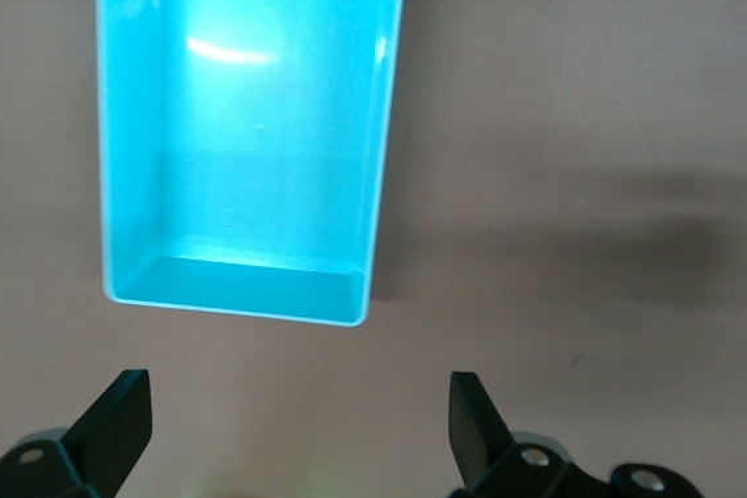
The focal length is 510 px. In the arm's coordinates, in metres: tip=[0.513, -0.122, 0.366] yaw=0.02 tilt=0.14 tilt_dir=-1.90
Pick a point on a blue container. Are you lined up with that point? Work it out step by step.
Blue container: at (247, 46)
Going straight down, the gripper lands at: (339, 189)
Gap right in the picture ≈ -0.088 m
Gap up in the picture ≈ 0.145 m
Picture right, in the arm's axes = (cos(yaw), sin(yaw)) = (cos(0.02), sin(0.02)) = (1.000, 0.020)
Picture up, in the arm's axes = (-sin(yaw), cos(yaw)) = (-0.020, 1.000)
Move = gap right × picture right + gap up × picture up = -0.088 × (1.000, 0.020) + 0.145 × (-0.020, 1.000) = (-0.091, 0.143) m
Goal = tip + move = (0.513, -0.122) + (-0.091, 0.143) = (0.422, 0.021) m
Length of the move = √((-0.091)² + 0.143²) = 0.169 m
Lined up (within 0.02 m)? 0.169 ≥ 0.02, so no
